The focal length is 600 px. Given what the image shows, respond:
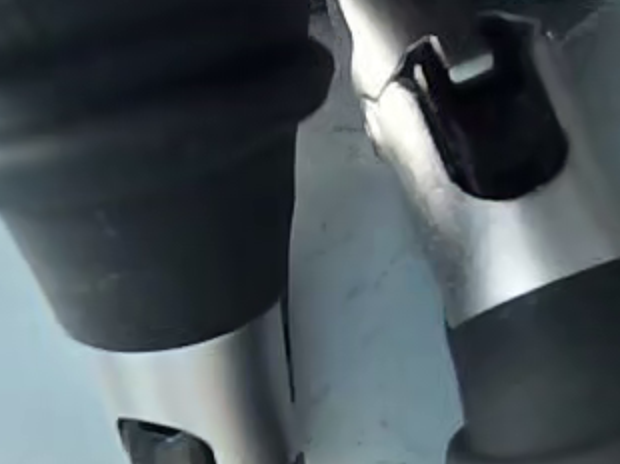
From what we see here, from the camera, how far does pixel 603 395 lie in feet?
0.221

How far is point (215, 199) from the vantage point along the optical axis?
56 mm

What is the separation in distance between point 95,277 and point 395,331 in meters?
0.043

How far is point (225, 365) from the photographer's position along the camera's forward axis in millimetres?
62

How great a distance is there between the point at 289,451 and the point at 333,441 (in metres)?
0.018

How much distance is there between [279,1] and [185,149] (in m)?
0.015

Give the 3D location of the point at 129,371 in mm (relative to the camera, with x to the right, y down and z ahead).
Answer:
(-19, 15, 61)

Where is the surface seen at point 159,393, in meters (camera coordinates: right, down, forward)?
(-0.016, 0.017, 0.062)

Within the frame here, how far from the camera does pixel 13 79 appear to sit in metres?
0.050

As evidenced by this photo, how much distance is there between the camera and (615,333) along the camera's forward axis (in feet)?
0.224

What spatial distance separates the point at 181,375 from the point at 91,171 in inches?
0.90

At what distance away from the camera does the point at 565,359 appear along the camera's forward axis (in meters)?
0.068

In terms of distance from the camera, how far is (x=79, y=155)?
0.051 metres

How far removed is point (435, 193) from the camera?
0.073 m

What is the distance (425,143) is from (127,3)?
0.039 meters

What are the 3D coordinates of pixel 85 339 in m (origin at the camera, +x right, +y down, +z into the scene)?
(-0.024, 0.011, 0.062)

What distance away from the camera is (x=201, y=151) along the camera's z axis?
0.053 m
